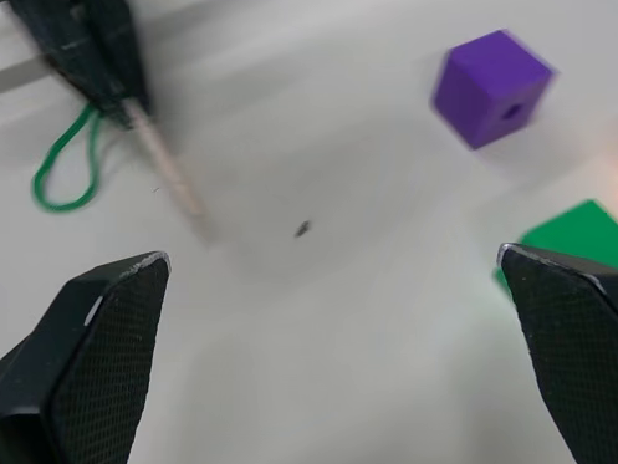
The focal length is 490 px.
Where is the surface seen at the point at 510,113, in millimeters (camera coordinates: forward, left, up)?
(198, -81, 48)

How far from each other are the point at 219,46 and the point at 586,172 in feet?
0.57

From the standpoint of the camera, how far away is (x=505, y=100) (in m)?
0.19

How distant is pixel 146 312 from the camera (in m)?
0.09

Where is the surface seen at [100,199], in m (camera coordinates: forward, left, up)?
(0.190, 0.083, 0.013)

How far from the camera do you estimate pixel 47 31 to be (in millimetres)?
153

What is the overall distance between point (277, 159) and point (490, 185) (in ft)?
0.28

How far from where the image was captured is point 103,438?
0.221ft

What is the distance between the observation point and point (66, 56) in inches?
6.13

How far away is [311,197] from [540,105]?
0.388 feet

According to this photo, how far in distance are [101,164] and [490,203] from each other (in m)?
0.16

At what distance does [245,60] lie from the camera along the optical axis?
232 mm

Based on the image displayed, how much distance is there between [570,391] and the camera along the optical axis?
8.1cm

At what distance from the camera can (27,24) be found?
0.15m

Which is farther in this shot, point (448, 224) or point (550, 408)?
point (448, 224)

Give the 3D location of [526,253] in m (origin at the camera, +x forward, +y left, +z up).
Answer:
(0.098, -0.043, -0.004)

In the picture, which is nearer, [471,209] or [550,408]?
[550,408]

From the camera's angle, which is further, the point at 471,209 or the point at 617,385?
the point at 471,209

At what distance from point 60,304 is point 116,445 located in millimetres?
23

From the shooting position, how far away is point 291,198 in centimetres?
19.2

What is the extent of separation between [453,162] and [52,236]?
0.535 feet
